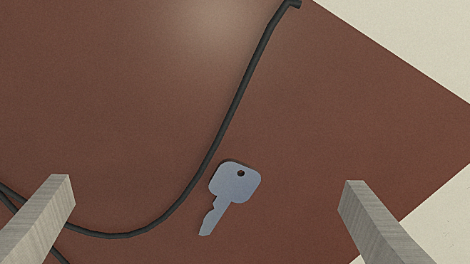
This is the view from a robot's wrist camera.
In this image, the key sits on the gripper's right.
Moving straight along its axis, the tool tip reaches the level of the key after 4 centimeters.
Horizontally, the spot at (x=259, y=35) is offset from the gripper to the right.
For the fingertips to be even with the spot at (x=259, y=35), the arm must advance 4 centimeters.
